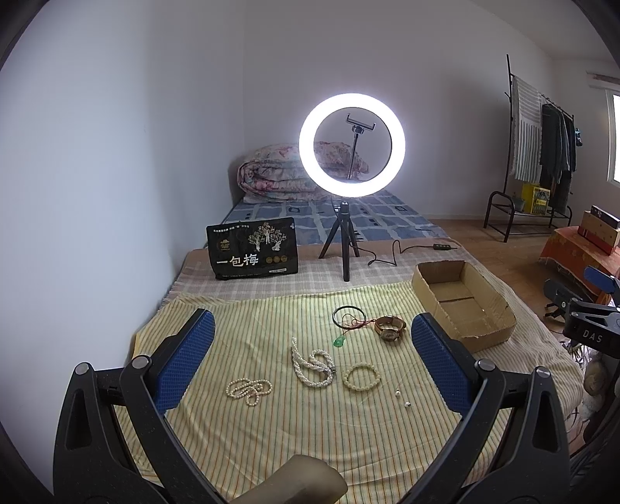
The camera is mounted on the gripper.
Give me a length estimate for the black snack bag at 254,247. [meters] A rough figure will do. 0.23
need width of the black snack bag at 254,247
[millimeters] 149
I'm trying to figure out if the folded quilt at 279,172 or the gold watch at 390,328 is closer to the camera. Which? gold watch
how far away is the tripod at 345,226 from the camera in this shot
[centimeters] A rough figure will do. 62
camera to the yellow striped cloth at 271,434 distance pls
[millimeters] 256
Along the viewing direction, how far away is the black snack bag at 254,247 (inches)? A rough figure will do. 24
